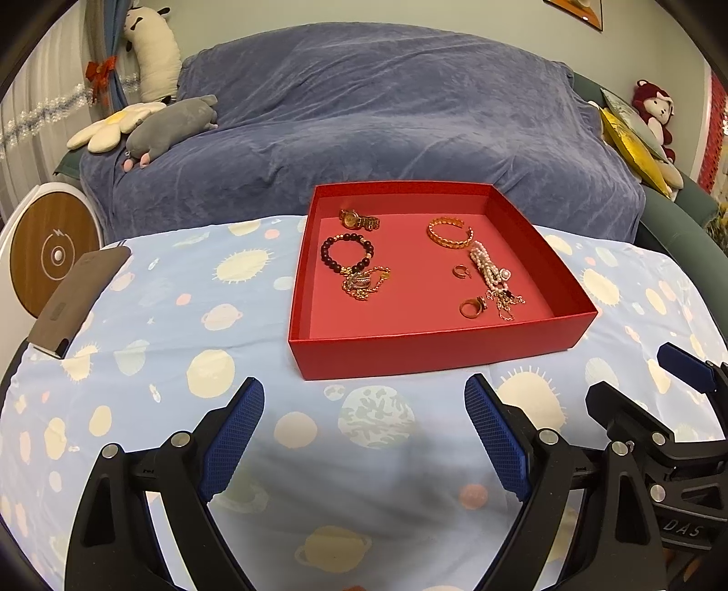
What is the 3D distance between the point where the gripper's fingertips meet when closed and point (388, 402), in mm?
67

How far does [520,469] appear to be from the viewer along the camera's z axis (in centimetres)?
6.1

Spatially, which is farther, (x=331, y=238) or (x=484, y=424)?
(x=331, y=238)

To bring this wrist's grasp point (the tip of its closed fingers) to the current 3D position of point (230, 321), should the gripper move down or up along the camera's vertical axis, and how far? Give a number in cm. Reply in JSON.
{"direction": "up", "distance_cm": 2.1}

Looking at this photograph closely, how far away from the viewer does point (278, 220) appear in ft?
1.18

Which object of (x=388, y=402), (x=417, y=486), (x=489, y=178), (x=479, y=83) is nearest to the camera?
(x=417, y=486)

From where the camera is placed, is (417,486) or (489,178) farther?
(489,178)

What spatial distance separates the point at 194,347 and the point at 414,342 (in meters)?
0.19

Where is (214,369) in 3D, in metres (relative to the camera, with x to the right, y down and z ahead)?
(-0.123, 0.052, 0.202)

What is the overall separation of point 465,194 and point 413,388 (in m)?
0.28

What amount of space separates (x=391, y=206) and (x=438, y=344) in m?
0.23

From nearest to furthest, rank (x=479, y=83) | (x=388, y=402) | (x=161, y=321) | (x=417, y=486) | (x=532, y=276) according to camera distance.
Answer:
(x=417, y=486) → (x=388, y=402) → (x=161, y=321) → (x=532, y=276) → (x=479, y=83)

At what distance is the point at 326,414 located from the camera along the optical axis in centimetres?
18.1

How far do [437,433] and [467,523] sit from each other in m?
0.07

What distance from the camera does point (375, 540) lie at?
122 mm

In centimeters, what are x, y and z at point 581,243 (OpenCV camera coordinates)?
(33.7, -9.8, 33.9)

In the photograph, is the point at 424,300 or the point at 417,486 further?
the point at 424,300

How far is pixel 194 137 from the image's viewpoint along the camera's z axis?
2.623 ft

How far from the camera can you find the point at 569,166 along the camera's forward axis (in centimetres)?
66.2

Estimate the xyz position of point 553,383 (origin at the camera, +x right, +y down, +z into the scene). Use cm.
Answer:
(15.7, 6.4, 19.1)

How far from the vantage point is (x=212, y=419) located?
0.258 feet

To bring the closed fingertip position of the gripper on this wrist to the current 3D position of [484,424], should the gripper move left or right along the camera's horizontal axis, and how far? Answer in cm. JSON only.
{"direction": "right", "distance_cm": 4.3}

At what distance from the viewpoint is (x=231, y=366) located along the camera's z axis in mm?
204

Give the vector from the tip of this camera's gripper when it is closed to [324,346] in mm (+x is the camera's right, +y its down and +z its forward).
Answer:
(-25, -10, 38)

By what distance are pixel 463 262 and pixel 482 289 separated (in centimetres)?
4.2

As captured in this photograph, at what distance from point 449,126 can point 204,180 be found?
0.79 metres

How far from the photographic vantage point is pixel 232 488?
0.14 meters
